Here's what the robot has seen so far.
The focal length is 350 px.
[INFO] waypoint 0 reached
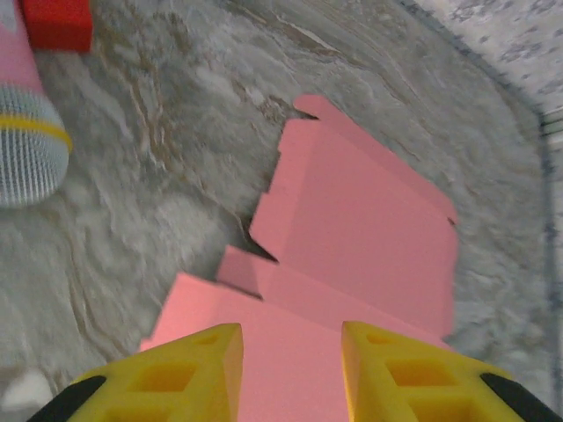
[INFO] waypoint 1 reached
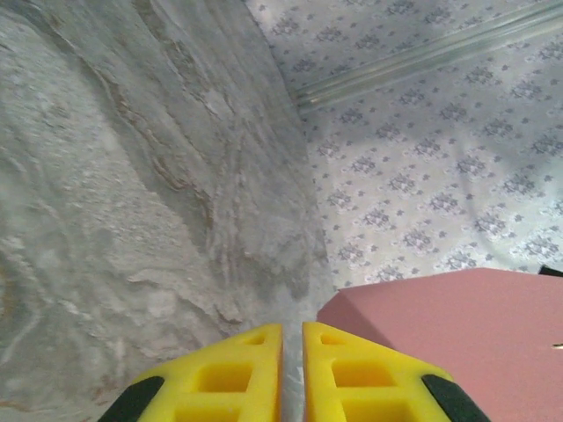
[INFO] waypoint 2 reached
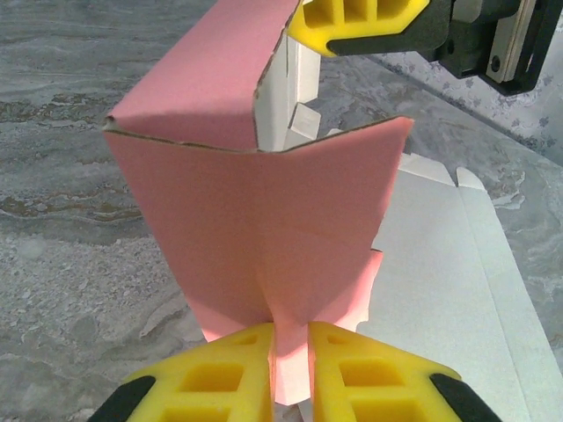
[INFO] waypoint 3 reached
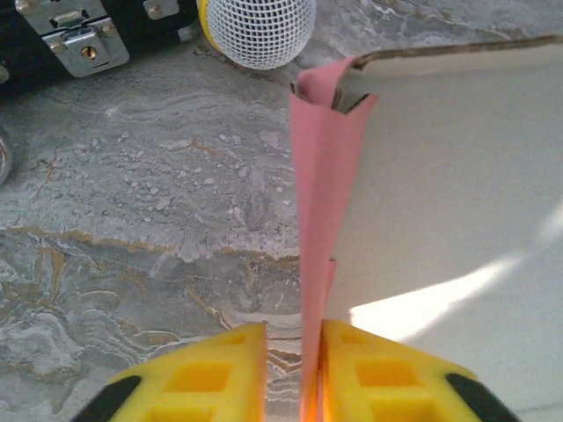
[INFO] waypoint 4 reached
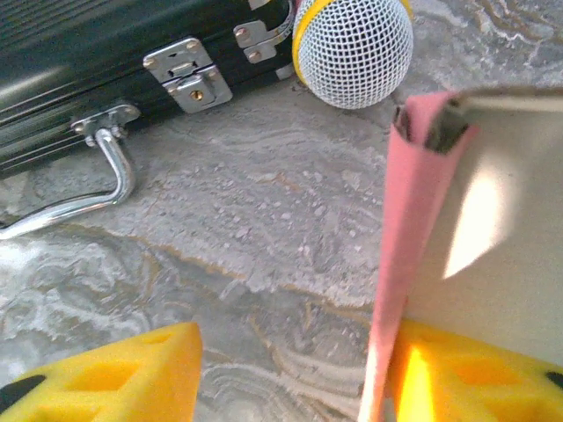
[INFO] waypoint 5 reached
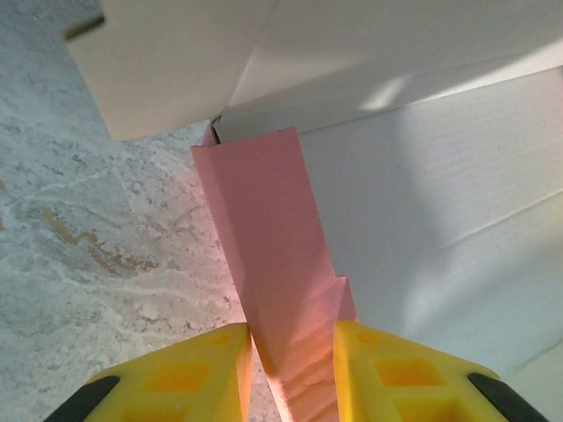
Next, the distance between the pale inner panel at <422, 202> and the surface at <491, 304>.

6.4 centimetres

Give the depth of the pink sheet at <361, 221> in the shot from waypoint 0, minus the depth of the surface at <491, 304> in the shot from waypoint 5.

13.5 centimetres

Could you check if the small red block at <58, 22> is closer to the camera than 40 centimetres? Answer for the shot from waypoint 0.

Yes

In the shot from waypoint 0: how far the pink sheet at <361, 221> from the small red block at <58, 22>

24.4 centimetres

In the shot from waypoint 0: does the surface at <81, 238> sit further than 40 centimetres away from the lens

No

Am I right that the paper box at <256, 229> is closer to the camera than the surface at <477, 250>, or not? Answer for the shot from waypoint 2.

Yes

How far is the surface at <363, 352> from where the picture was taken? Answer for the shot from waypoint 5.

7.1 centimetres

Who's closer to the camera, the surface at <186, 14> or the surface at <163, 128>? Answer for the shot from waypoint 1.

The surface at <163, 128>

